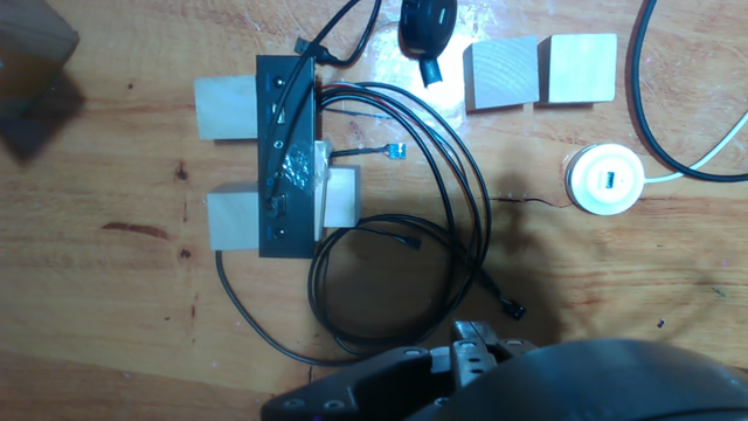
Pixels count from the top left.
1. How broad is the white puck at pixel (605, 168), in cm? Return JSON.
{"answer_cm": 6.2}
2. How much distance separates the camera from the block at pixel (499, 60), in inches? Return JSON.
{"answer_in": 15.7}
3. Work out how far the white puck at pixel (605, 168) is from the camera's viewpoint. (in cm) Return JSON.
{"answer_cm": 43.8}
